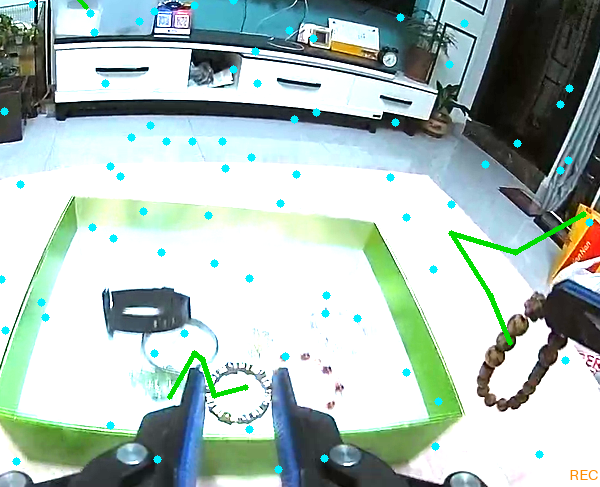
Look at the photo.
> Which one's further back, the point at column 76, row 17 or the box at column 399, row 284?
The point at column 76, row 17.
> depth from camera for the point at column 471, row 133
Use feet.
9.3 feet.
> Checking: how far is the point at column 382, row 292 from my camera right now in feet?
1.1 feet.
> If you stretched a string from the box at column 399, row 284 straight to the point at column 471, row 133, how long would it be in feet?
9.7 feet.
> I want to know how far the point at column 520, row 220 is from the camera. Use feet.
6.3 feet.
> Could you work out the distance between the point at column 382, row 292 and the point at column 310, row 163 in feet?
4.7 feet.
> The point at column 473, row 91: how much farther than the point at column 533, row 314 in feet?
8.2 feet.
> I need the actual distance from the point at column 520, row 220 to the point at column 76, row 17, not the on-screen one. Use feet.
7.7 feet.
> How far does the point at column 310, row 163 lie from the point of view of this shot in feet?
5.6 feet.
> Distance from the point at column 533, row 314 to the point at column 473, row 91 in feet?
9.9 feet.
